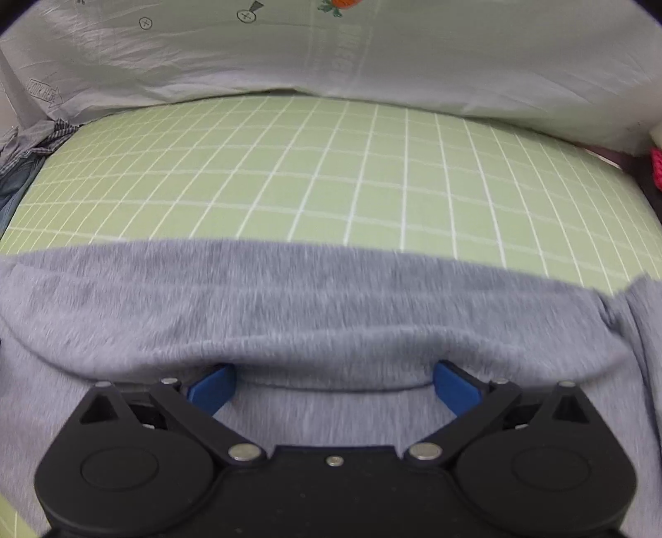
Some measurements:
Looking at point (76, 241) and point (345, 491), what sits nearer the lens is point (345, 491).
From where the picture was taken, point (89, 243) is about 21.0 centimeters away.
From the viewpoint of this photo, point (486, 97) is 29.8 centimeters away.
